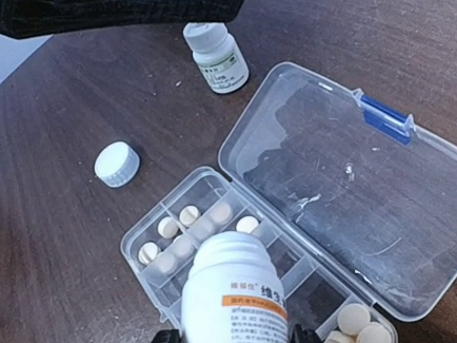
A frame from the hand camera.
Operator: Reading the scene right to left like a line of text, which comes first, the small bottle near <218, 57> or the white cap near <117, 163>?
Robot: the small bottle
Operator: If you scanned the image starting at its left edge, which would you reach last, the white cap near <117, 163> or the small bottle near <218, 57>?
Robot: the small bottle
